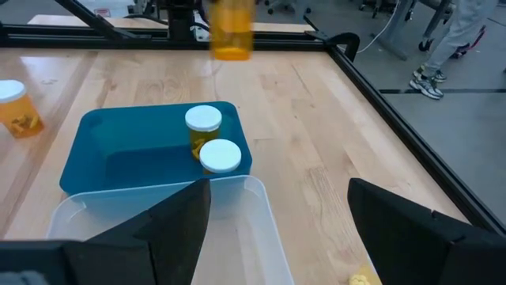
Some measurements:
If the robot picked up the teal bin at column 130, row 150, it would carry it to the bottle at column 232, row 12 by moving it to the right in the frame.
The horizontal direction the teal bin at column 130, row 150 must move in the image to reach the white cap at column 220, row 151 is right.
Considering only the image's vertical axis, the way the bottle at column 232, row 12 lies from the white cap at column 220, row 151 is up.
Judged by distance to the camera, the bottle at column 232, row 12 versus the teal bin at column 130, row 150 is closer.
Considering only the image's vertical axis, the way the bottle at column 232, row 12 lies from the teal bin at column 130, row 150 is up.
